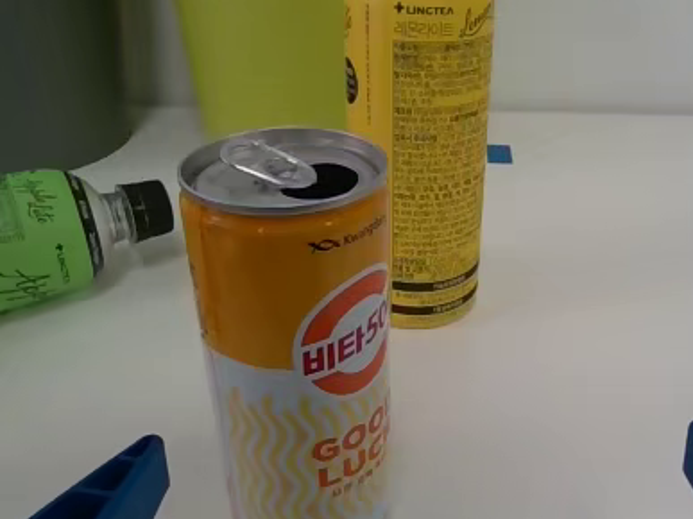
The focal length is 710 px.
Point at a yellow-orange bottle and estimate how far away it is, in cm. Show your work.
Position in the image: (418, 92)
Edge pixels: (346, 85), (489, 85)
Span in pixels = 489 - 346 = 143 px
Actual span ~ 6.0 cm
Depth = focal length * actual span / span in pixels = 710 * 6.0 / 143 = 29.8 cm
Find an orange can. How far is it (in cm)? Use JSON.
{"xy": [301, 357], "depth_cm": 17.5}
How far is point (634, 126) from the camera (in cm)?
60.9
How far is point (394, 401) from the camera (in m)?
0.30
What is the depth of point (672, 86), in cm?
62.8
